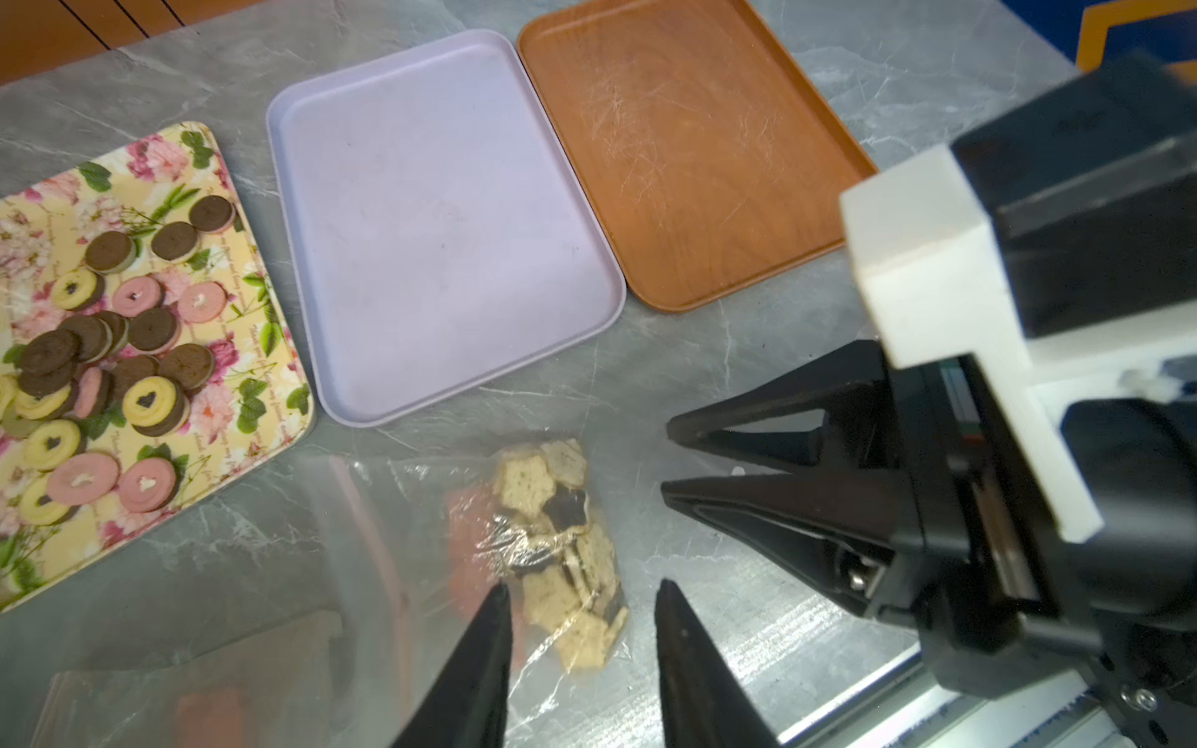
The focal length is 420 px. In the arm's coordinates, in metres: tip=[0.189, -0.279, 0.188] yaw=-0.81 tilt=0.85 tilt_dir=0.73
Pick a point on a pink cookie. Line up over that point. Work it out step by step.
Pink cookie: at (147, 484)
Going straight down, the gripper lands at: (577, 571)
Error right in the image ≈ -0.268 m
Error up in the image ≈ 0.046 m
Image right, in the arm's axes = (cos(yaw), sin(yaw)) = (cos(-0.81), sin(-0.81)) = (0.689, -0.724)
Image up, in the arm's axes = (-sin(yaw), cos(yaw)) = (0.724, 0.689)
Move = error right · image right + error up · image up = -0.268 · (0.689, -0.724) + 0.046 · (0.724, 0.689) = (-0.151, 0.226) m
Target = tip + move = (0.189, -0.279) + (-0.151, 0.226) = (0.038, -0.053) m
Length of the move = √((-0.151)² + 0.226²) = 0.272 m
Lined up before the move (within 0.02 m)? 0.272 ≥ 0.02, so no
